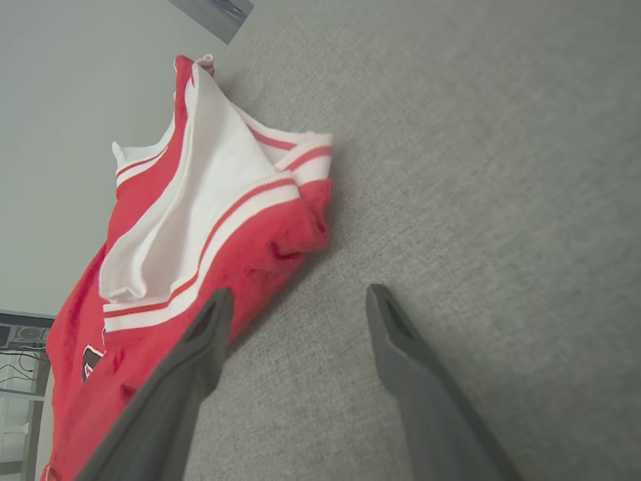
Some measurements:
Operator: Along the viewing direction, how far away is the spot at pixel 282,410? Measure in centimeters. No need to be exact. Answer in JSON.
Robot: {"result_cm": 11}
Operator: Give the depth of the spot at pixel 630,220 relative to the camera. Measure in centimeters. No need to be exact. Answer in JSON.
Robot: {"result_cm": 7}
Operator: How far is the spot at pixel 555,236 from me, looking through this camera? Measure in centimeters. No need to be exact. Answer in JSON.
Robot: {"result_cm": 8}
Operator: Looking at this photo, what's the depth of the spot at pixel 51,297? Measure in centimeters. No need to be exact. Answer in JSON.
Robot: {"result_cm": 84}
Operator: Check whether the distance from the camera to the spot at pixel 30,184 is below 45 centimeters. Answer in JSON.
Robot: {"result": false}
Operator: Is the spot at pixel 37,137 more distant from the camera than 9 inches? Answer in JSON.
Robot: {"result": true}
